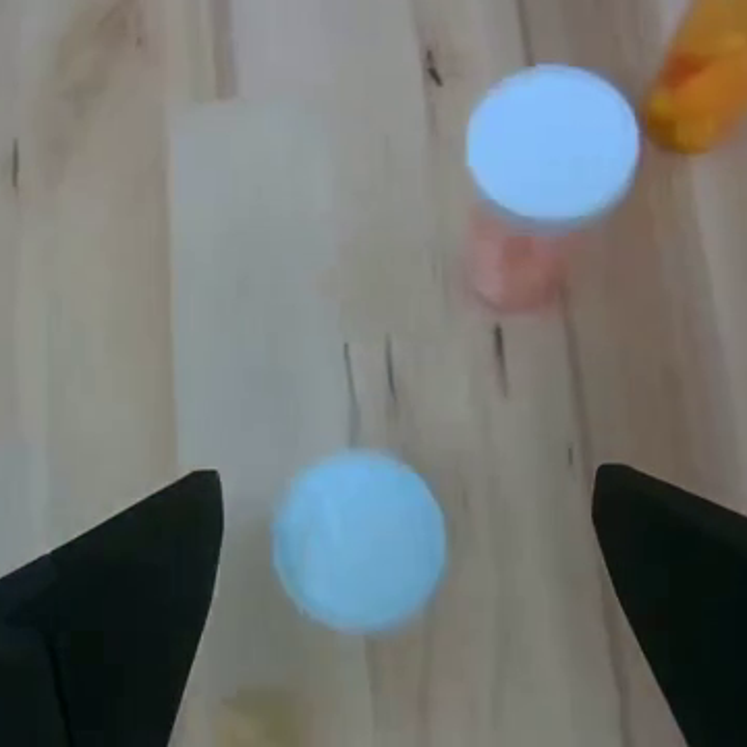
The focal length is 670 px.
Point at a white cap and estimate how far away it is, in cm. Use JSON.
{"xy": [555, 133], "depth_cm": 10.2}
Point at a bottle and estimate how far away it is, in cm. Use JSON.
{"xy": [739, 40], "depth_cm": 12.5}
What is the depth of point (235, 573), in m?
0.16
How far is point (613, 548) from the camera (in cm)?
9.9
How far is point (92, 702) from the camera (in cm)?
6.6
